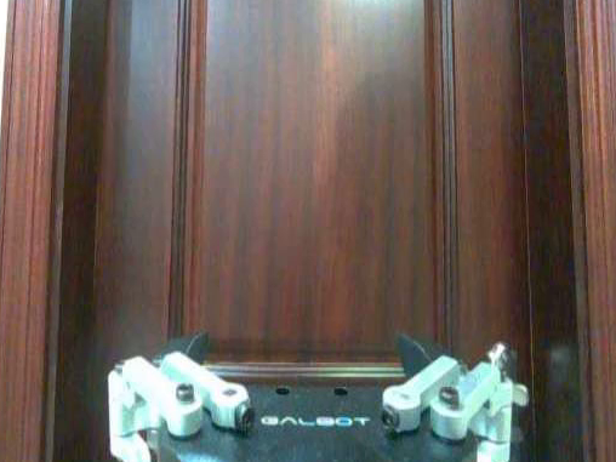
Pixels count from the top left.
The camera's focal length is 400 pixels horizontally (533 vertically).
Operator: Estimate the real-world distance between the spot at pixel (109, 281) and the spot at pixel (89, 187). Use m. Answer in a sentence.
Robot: Measured point to point, the spot at pixel (109, 281) and the spot at pixel (89, 187) are 0.109 m apart.
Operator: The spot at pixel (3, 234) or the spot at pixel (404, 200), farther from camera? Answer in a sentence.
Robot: Between the spot at pixel (404, 200) and the spot at pixel (3, 234), the one that lies farther from the camera is the spot at pixel (404, 200).
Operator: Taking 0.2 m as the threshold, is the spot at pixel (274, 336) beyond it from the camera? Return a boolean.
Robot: True
